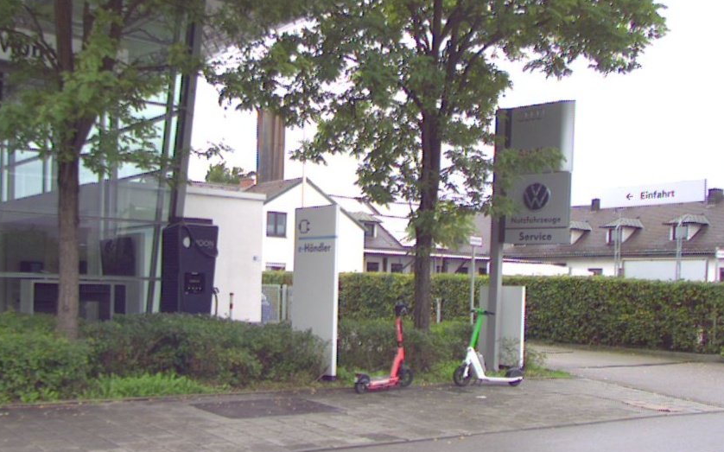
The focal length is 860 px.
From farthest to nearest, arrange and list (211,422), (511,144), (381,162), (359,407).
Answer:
(381,162) > (511,144) > (359,407) > (211,422)

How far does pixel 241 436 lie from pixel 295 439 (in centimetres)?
52

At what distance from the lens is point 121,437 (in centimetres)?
767

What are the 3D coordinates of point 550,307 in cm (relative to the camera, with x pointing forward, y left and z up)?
(2396, -501, -213)

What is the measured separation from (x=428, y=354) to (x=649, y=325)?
9474 millimetres

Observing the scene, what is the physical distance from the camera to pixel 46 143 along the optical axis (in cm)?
992

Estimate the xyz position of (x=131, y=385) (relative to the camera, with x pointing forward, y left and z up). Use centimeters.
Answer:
(1003, 279, -185)

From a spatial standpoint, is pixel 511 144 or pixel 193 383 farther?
pixel 511 144

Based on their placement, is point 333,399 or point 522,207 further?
point 522,207

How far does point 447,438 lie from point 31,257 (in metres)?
22.9

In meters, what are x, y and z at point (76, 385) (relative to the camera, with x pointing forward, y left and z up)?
(9.63, 3.34, -1.79)

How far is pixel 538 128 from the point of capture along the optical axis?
16.0 meters

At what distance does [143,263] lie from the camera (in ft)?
56.7

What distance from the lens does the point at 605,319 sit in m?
22.7

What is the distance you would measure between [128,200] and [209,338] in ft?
30.2

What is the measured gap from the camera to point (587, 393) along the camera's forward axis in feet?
43.6

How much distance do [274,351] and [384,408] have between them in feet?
8.25

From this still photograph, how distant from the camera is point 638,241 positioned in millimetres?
66318

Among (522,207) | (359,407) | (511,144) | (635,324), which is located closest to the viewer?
(359,407)

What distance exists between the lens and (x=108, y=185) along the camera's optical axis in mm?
19222

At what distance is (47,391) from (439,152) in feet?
26.4

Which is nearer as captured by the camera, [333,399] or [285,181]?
[333,399]

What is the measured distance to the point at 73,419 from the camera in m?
8.40
